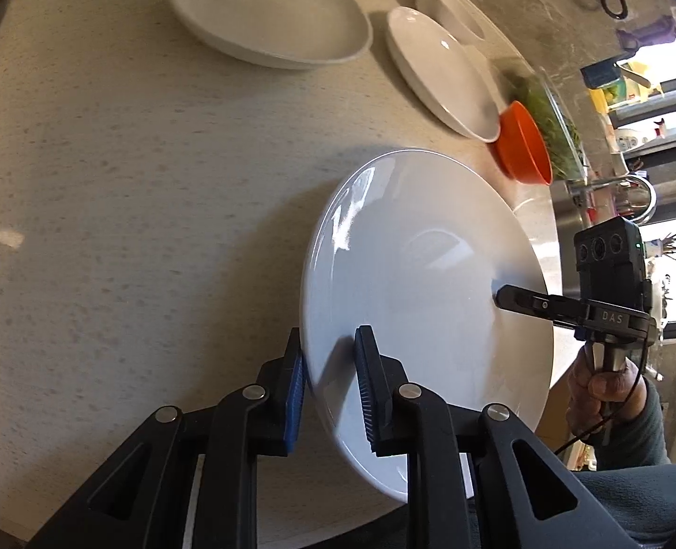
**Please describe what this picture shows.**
The picture shows a large white plate held on its edge above a speckled beige countertop between the jaws of a black gripper, with a second hand-held gripper at the right and white dishes and an orange bowl in the background.

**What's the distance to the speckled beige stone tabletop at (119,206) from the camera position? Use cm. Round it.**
About 11 centimetres.

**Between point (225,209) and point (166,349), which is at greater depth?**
Point (225,209).

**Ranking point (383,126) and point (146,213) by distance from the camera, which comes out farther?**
Point (383,126).

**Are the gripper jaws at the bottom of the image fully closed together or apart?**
The jaws are apart, with a gap between their tips.

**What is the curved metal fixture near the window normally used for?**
It is normally used for dispensing water into a sink.

